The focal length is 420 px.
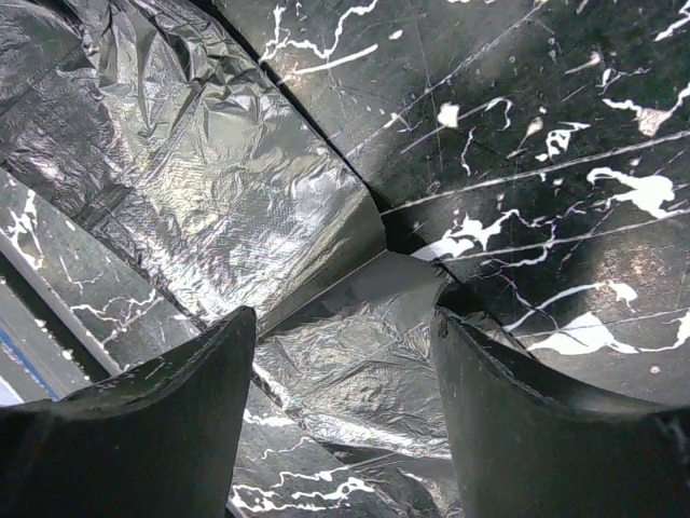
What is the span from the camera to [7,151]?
196 millimetres

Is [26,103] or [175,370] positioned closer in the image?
[175,370]

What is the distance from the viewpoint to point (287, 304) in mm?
175

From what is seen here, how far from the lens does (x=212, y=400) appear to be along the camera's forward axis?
96 millimetres

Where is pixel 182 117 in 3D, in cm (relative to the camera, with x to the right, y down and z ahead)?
(-6.2, -5.4, 15.6)

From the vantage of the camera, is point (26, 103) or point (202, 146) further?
point (26, 103)

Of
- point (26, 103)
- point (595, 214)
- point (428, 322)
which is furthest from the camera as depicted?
point (26, 103)

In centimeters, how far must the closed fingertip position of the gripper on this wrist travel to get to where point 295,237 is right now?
3.6

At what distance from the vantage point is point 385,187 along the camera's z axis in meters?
0.139

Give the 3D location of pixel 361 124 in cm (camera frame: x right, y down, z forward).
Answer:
(0.4, -4.4, 13.3)

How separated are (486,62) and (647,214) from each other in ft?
0.193

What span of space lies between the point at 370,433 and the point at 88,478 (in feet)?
0.474

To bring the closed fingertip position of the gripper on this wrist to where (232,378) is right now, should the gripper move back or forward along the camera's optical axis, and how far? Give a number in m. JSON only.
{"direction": "back", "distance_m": 0.037}

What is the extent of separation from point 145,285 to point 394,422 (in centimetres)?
14.3

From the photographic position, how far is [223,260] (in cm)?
18.2

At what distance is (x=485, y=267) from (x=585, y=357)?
4.4 cm

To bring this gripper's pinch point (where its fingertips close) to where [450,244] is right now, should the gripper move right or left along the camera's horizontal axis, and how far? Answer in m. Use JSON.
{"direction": "right", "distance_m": 0.035}

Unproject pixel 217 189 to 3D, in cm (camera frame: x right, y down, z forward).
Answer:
(-5.2, -2.9, 16.6)

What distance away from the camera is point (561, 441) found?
0.057m

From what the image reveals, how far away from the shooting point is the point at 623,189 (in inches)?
4.36

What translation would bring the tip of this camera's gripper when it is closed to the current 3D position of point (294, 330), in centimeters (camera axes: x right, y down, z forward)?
(-2.1, 0.9, 2.9)

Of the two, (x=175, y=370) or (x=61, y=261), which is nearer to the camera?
(x=175, y=370)

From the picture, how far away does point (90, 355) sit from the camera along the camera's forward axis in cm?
28.5

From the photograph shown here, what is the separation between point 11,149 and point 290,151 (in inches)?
5.94

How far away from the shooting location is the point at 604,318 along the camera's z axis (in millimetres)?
128

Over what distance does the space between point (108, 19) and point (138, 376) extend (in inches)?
5.30

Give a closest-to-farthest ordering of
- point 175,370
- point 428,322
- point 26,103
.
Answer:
point 175,370, point 428,322, point 26,103
